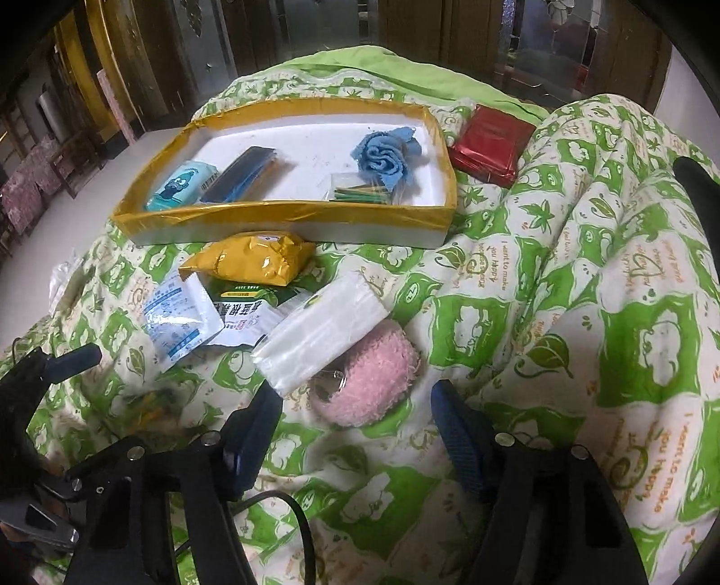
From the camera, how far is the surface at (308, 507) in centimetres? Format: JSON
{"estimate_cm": 11.9}
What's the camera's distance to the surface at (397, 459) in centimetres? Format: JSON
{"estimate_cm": 11.6}
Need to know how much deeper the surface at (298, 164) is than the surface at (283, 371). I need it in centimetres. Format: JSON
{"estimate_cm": 14.2}
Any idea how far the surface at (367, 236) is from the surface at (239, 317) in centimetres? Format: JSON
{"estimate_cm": 9.8}
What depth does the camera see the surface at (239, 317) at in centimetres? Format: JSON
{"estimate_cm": 14.7}
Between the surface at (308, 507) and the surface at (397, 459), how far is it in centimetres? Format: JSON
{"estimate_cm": 5.8}
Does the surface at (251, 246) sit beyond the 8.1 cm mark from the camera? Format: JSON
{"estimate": true}
